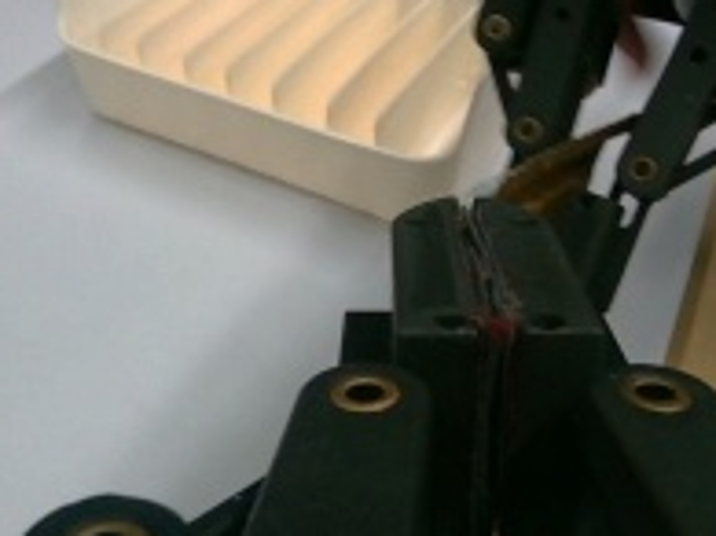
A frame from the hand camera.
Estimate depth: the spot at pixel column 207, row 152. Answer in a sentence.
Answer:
Measured from the camera, the spot at pixel column 207, row 152 is 41.2 centimeters away.
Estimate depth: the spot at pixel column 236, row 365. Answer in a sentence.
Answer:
Measured from the camera, the spot at pixel column 236, row 365 is 32.8 centimeters away.
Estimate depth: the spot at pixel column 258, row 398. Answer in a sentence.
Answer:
Measured from the camera, the spot at pixel column 258, row 398 is 31.7 centimeters away.
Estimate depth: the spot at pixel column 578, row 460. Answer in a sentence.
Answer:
Measured from the camera, the spot at pixel column 578, row 460 is 8.0 centimeters away.
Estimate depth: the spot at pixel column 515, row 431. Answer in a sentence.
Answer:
Measured from the camera, the spot at pixel column 515, row 431 is 7.9 centimeters away.
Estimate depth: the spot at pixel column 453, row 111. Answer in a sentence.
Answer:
Measured from the camera, the spot at pixel column 453, row 111 is 38.6 centimeters away.
